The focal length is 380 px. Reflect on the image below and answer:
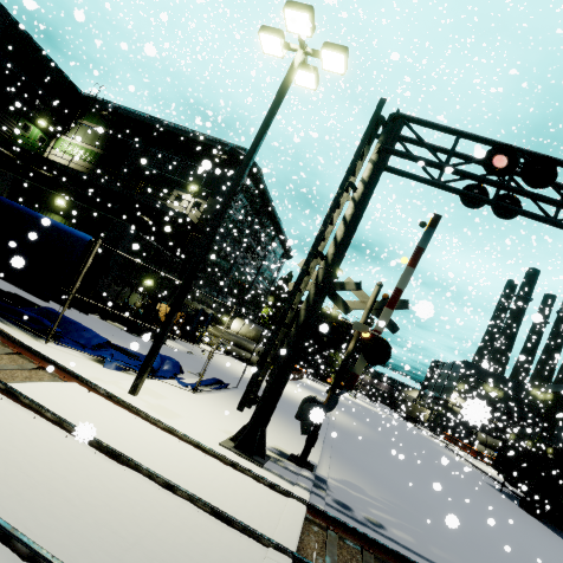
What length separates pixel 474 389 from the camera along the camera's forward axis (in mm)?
69692

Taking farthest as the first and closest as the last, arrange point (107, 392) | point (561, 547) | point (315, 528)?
point (561, 547)
point (107, 392)
point (315, 528)

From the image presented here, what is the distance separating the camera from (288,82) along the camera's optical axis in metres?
10.1

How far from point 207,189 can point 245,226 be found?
7.17 metres

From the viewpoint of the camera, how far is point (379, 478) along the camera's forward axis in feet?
43.3

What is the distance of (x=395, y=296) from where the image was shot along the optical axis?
10079 mm

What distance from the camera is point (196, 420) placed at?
908 cm

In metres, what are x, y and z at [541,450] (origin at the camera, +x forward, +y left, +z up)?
(36.34, -25.39, -16.52)

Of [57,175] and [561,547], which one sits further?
[57,175]

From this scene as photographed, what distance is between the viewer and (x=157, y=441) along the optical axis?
6677 millimetres

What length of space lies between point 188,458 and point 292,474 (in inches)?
112

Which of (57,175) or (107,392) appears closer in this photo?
(107,392)

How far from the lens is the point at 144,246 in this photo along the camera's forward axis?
73.6 ft

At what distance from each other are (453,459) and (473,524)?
2619 cm

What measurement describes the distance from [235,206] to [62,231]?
22.1 meters

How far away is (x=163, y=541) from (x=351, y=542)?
4.10m

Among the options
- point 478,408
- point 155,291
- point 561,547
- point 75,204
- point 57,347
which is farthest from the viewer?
point 155,291

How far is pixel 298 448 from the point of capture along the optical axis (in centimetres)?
1093

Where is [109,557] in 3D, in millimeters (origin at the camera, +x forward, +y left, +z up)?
(3404, 1625, -2607)

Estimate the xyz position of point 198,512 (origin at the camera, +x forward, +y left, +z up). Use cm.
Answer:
(491, 112, -312)

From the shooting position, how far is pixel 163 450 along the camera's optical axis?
21.1 feet

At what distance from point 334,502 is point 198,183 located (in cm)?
2564

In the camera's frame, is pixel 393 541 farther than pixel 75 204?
No
